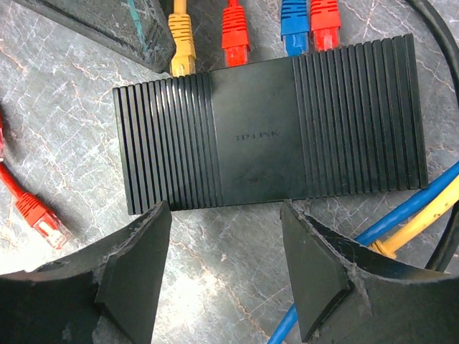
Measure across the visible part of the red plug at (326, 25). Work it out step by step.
True span ≈ 1.3 cm
Opposite edges: (310, 25), (340, 25)
Span in pixels = 340 − 310 = 30 px
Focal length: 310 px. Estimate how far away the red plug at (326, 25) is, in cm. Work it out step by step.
Distance from the camera = focal length × true span / span in pixels = 310 × 1.3 / 30 = 13.4 cm
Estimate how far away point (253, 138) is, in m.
0.144
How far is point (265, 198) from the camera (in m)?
0.145
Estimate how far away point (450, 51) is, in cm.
14.7
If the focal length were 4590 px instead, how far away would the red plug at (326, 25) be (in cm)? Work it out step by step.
Distance from the camera = focal length × true span / span in pixels = 4590 × 1.3 / 30 = 198.9 cm
